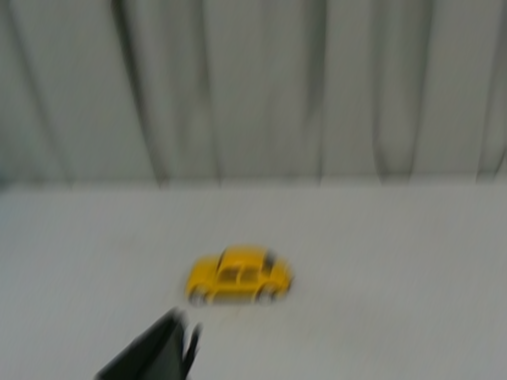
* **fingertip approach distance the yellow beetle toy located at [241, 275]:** 29 centimeters
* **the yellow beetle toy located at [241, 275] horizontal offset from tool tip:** 9 centimeters left
